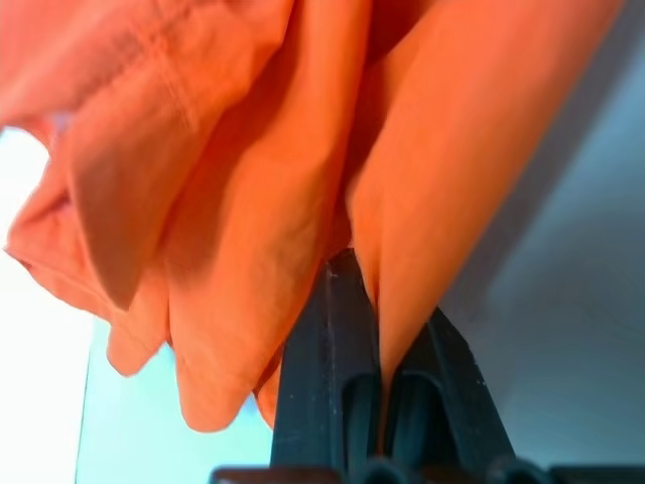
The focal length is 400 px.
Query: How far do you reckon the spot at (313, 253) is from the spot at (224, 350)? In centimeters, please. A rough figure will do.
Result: I'd say 4 cm.
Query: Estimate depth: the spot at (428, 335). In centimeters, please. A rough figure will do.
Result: Depth: 7 cm.
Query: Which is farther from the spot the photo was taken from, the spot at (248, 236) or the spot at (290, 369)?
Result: The spot at (248, 236) is farther.
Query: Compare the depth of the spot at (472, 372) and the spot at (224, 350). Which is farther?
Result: The spot at (224, 350) is deeper.
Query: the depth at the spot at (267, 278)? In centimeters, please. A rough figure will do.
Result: 9 cm from the camera.
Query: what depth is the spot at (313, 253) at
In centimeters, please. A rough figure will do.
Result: Looks like 8 cm.
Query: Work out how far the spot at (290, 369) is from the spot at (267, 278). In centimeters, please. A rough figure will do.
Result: roughly 3 cm
